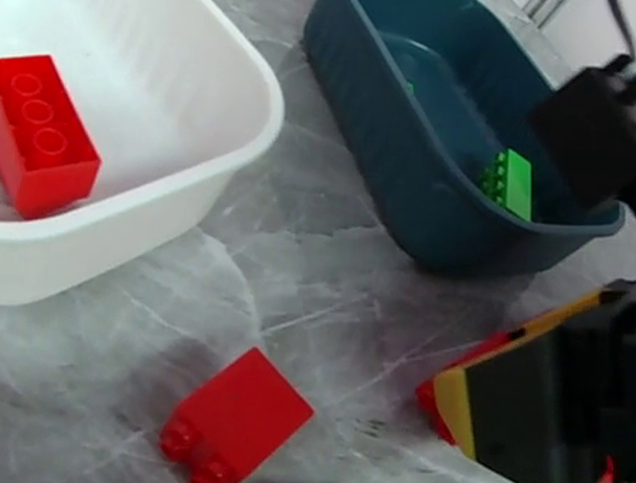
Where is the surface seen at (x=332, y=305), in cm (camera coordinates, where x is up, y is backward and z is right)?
(-2.9, -27.5, 0.6)

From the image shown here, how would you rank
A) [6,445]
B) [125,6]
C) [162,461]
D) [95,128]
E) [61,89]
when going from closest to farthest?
[6,445]
[162,461]
[61,89]
[95,128]
[125,6]

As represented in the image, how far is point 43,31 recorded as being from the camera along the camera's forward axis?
11.30 inches

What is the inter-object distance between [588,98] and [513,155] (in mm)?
199

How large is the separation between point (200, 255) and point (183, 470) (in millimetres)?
96

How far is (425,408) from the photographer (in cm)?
25.6

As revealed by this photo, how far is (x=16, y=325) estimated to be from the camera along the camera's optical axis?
19.9 cm

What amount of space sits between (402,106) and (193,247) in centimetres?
12.3

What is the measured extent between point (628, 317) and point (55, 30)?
309 mm

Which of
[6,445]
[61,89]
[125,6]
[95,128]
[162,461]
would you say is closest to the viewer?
[6,445]

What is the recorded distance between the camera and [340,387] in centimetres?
24.9

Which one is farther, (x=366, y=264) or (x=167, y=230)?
(x=366, y=264)

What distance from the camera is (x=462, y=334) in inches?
11.84

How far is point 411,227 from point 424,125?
2.16 inches

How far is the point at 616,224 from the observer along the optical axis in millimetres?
316

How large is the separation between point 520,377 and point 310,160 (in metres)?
0.184

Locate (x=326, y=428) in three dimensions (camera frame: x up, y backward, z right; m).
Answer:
(-0.076, -0.235, 0.003)

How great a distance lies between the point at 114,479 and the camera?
185 mm

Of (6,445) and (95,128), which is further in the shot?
(95,128)

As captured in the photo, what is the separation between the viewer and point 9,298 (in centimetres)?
18.8

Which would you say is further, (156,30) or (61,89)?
(156,30)

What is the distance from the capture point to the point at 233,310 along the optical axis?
248 mm

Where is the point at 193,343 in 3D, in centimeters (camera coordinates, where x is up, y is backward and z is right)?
(-4.0, -23.1, -5.0)
